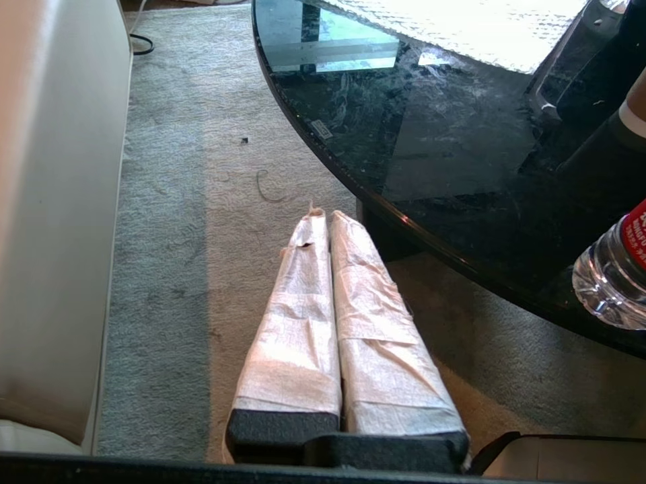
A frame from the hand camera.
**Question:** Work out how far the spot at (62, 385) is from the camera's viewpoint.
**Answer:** 41.3 centimeters.

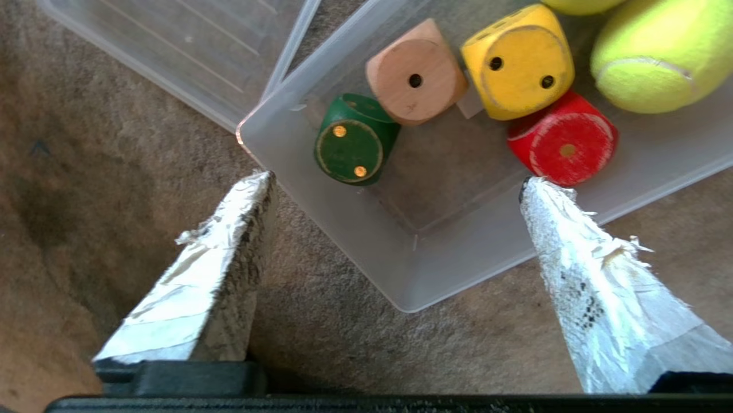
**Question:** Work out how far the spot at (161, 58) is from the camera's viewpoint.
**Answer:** 29.5 centimeters.

